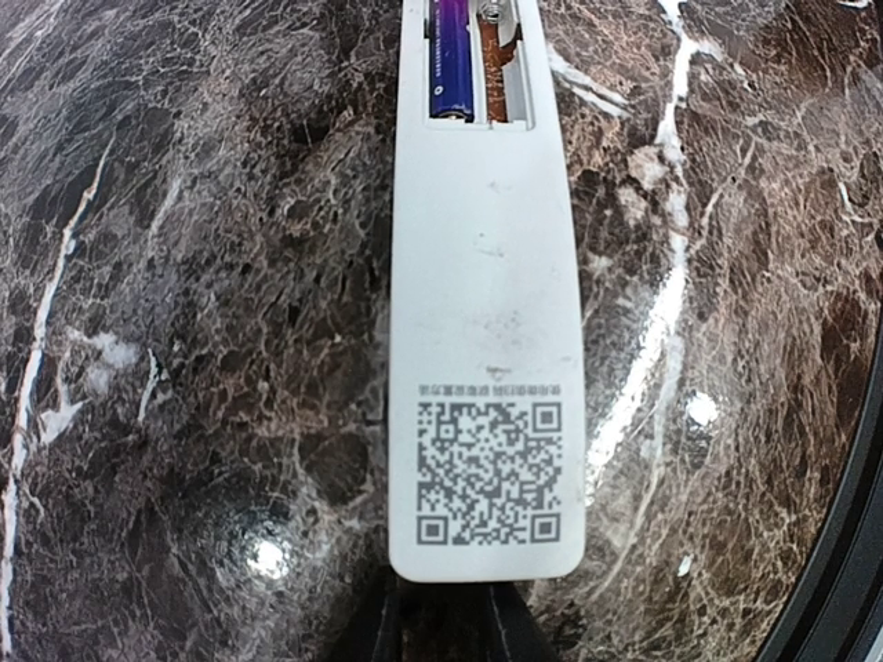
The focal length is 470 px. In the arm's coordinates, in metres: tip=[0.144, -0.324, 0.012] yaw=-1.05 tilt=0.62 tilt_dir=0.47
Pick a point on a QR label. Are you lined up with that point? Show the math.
QR label: at (489, 455)
Going straight down, the gripper lands at: (440, 578)
Gap right in the image ≈ 0.008 m
Gap up in the image ≈ 0.030 m
Image right, in the arm's axes = (cos(yaw), sin(yaw)) = (cos(-1.05), sin(-1.05)) = (0.498, -0.867)
Image up, in the arm's axes = (-sin(yaw), cos(yaw)) = (0.867, 0.498)
Move = gap right × image right + gap up × image up = 0.008 × (0.498, -0.867) + 0.030 × (0.867, 0.498) = (0.030, 0.008) m
New position = tip + move = (0.144, -0.324) + (0.030, 0.008) = (0.174, -0.316) m
Distance to move = √(0.030² + 0.008²) = 0.031 m
Lined up (within 0.02 m)? 0.031 ≥ 0.02, so no
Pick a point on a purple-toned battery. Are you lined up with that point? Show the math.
Purple-toned battery: at (451, 99)
Going straight down, the gripper lands at: (440, 578)
Gap right in the image ≈ 0.004 m
Gap up in the image ≈ 0.103 m
Image right, in the arm's axes = (cos(yaw), sin(yaw)) = (cos(-1.05), sin(-1.05)) = (0.498, -0.867)
Image up, in the arm's axes = (-sin(yaw), cos(yaw)) = (0.867, 0.498)
Move = gap right × image right + gap up × image up = 0.004 × (0.498, -0.867) + 0.103 × (0.867, 0.498) = (0.091, 0.048) m
New position = tip + move = (0.144, -0.324) + (0.091, 0.048) = (0.235, -0.276) m
Distance to move = √(0.091² + 0.048²) = 0.103 m
Lined up (within 0.02 m)? 0.103 ≥ 0.02, so no
